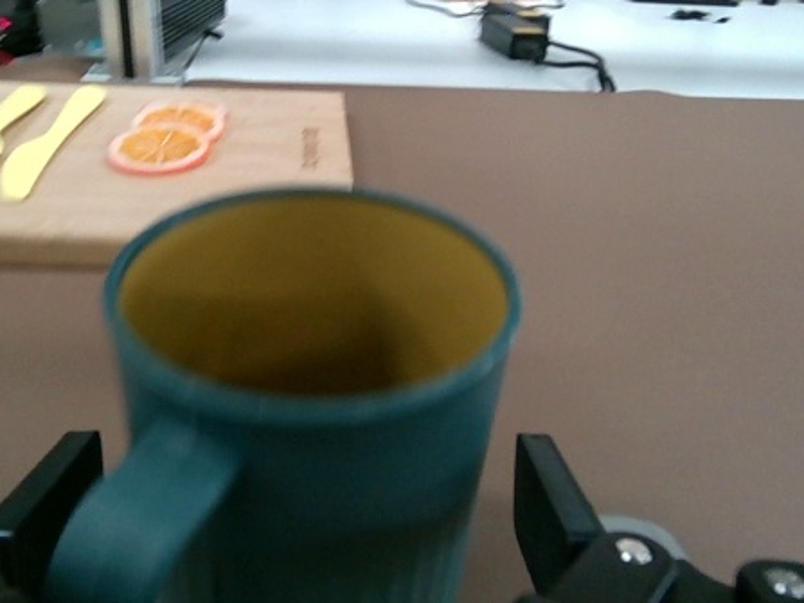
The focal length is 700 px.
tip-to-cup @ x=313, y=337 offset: Right 0 millimetres, up 28 millimetres, forward 16 millimetres.
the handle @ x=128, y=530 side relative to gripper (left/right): Left.
